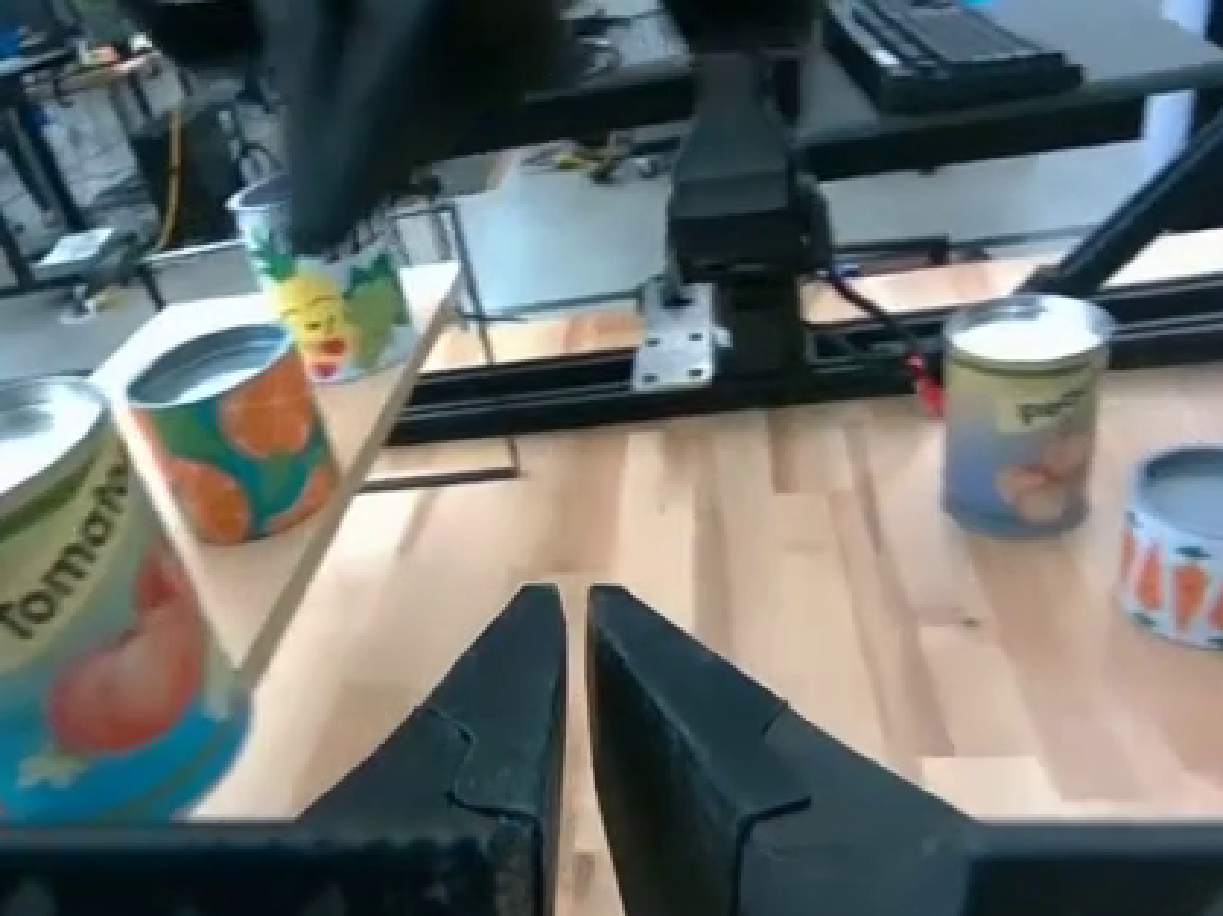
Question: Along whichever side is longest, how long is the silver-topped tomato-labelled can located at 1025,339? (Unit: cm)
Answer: 11.5

